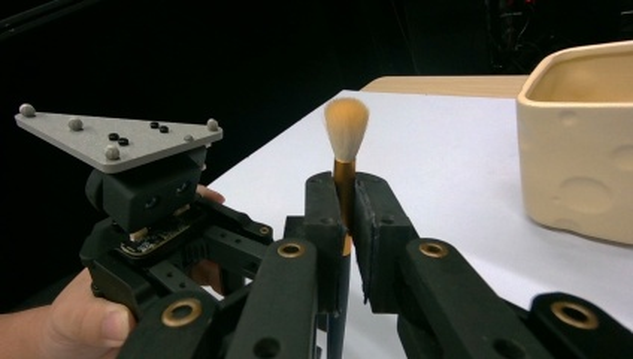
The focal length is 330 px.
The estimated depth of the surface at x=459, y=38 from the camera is 1.491 m.
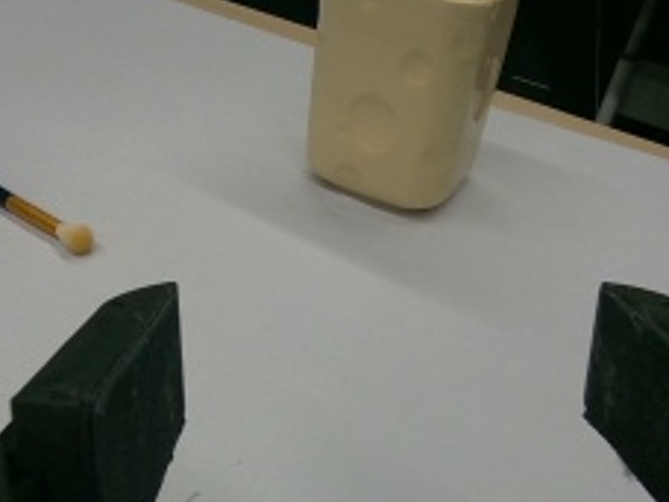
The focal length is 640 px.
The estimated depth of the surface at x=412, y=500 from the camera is 0.196 m.
